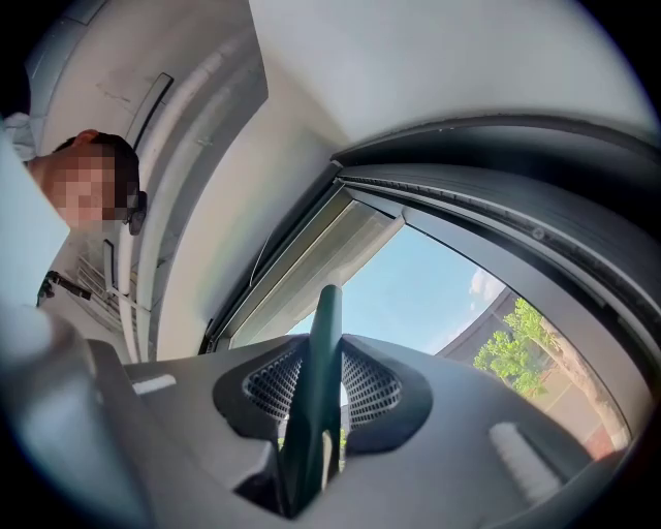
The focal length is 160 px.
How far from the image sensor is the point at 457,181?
86 mm

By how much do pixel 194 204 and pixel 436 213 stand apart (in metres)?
0.618

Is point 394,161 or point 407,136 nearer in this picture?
point 407,136

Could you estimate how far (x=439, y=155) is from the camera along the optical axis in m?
0.110

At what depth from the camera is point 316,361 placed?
0.092m

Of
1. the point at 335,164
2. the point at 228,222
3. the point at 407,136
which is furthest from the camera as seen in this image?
the point at 228,222

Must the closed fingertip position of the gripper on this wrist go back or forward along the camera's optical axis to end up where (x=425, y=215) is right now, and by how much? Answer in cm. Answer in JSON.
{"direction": "forward", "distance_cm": 4.0}

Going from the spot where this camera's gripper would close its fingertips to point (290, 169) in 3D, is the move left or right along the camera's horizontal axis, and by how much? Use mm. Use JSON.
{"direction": "left", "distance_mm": 109}

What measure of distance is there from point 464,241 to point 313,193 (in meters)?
0.338

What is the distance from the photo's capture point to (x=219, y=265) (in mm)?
510

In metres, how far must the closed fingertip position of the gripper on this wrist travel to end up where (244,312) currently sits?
0.496

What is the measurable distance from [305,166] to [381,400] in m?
0.512

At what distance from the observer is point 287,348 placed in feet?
0.271

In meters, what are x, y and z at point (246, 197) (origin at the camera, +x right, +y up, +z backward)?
(-0.255, 0.193, -0.426)

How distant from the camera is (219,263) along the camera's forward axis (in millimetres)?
508

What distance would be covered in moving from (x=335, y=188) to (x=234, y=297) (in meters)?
0.449

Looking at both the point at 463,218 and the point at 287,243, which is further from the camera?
the point at 287,243

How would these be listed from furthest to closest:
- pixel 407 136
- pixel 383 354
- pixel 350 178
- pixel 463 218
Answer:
pixel 350 178 → pixel 407 136 → pixel 463 218 → pixel 383 354

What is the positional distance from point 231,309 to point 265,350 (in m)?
0.491

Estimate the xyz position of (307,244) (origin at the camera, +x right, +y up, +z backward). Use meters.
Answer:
(-0.065, 0.048, -0.439)

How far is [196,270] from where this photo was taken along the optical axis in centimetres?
49.6

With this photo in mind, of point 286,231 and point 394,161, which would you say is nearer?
point 394,161

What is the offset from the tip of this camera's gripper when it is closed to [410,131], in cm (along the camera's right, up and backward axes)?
(9.1, 18.8, -1.9)

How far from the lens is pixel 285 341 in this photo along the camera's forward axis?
0.296ft

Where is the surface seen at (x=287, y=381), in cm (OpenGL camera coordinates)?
(-2.6, -7.5, -8.2)

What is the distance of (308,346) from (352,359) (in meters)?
0.031

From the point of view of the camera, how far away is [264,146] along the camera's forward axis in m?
0.365
